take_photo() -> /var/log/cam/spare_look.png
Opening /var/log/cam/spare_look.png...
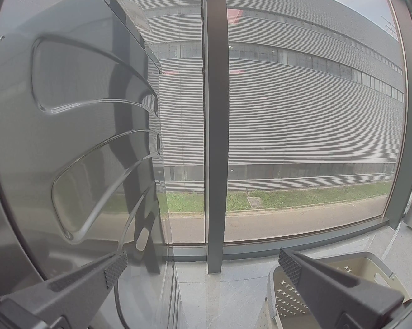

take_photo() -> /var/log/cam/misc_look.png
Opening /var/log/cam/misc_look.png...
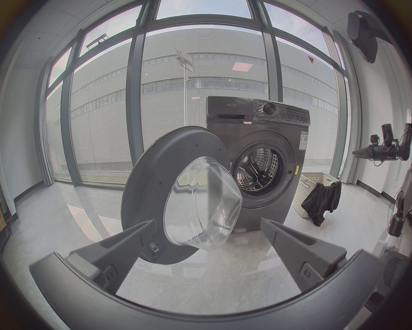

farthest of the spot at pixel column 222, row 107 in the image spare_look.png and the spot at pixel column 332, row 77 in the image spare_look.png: The spot at pixel column 332, row 77 in the image spare_look.png.
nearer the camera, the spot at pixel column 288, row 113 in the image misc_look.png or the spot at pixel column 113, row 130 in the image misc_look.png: The spot at pixel column 288, row 113 in the image misc_look.png.
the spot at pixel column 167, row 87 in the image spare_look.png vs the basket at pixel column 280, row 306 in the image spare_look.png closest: The basket at pixel column 280, row 306 in the image spare_look.png.
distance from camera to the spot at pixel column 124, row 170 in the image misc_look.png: 122.2 cm.
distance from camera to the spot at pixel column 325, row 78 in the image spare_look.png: 62.6 cm.
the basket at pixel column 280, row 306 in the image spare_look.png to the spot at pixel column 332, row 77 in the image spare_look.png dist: 100.1 cm.
